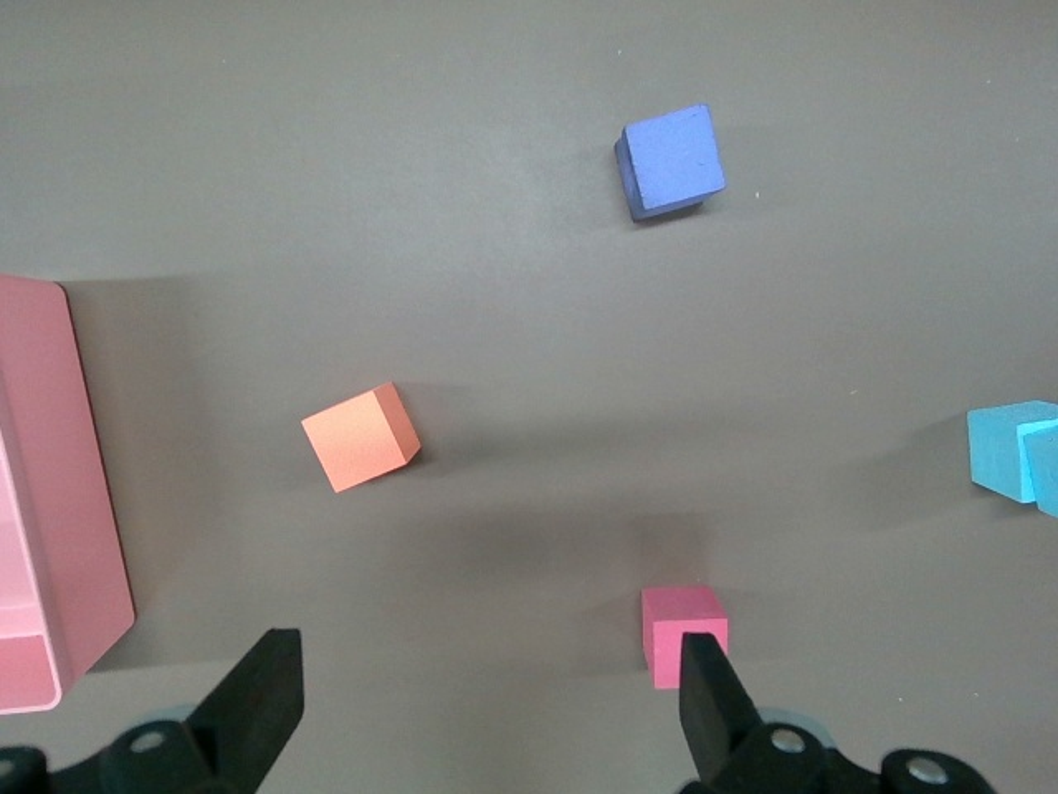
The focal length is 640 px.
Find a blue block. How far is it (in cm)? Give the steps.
Location: (667, 153)
Edge pixels: (622, 175), (716, 149)
Size in pixels = sqrt((716 - 622)^2 + (175 - 149)^2) = 98 px
True size ≈ 6.7 cm
Depth = focal length * true size / size in pixels = 640 * 6.7 / 98 = 43.8 cm
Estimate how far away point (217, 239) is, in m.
0.509
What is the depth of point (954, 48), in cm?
48.2
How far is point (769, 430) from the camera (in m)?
0.531
